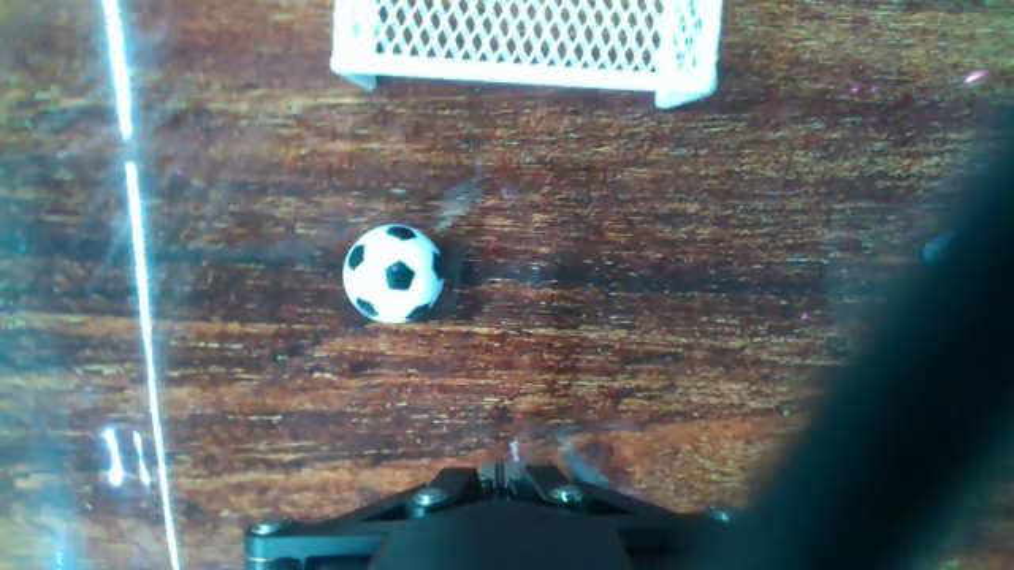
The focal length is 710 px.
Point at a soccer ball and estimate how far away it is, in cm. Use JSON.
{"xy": [392, 271], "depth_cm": 25.5}
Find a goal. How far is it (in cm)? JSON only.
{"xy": [593, 45], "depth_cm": 26.8}
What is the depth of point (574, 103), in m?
0.27
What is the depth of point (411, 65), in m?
0.21
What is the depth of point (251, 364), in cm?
28.9
